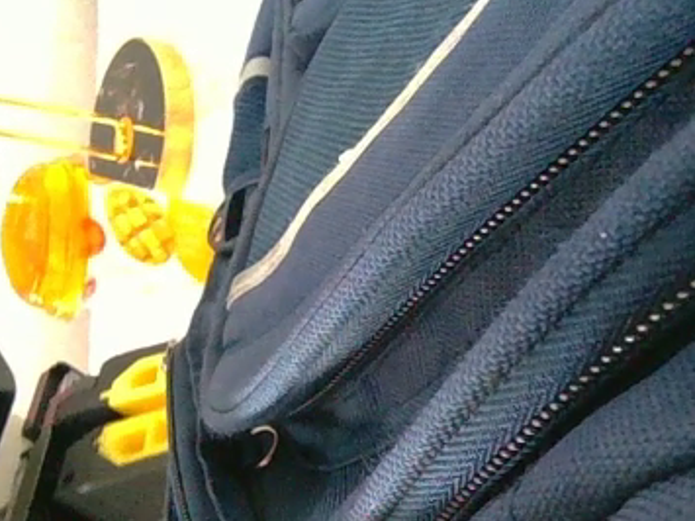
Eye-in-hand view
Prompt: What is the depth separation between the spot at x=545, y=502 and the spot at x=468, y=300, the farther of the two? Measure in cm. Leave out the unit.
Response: 2.1

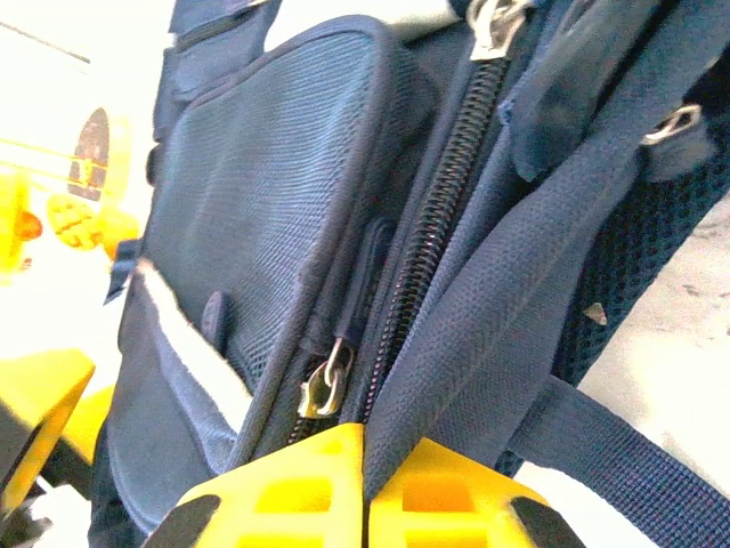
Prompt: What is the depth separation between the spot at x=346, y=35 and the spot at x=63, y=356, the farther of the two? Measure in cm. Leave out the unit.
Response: 6.7

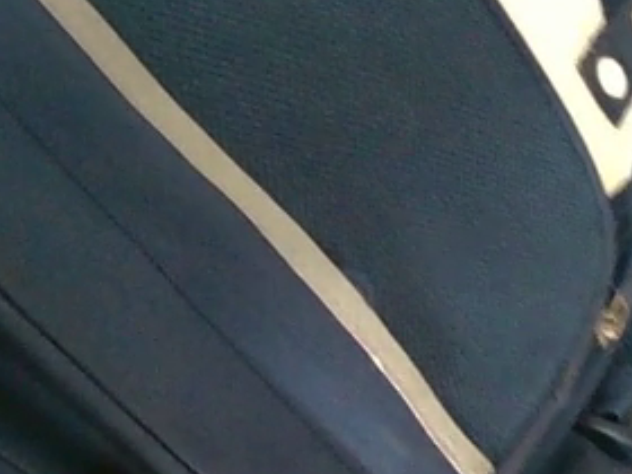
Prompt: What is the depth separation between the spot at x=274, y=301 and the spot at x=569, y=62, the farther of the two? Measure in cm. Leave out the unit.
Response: 9.1

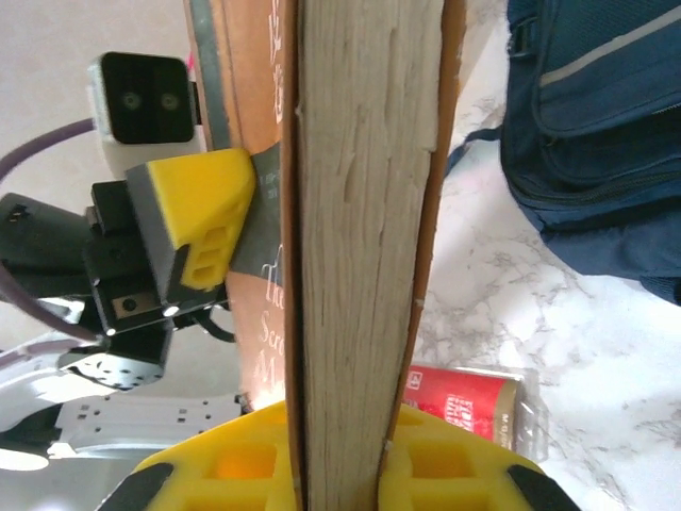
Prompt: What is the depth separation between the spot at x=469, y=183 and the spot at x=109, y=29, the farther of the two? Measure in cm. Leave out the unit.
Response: 17.7

